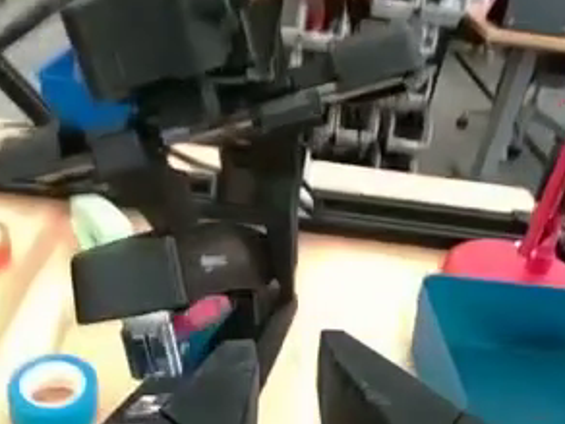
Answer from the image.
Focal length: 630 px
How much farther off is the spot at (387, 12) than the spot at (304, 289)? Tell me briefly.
1731 mm.
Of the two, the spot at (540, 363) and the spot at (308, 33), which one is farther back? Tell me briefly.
Looks like the spot at (308, 33).
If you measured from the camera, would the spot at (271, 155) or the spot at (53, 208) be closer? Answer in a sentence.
The closer one is the spot at (271, 155).
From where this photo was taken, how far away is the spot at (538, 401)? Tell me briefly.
Somewhere near 533 mm.
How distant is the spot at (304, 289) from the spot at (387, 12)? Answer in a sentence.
I'd say 1935 mm.
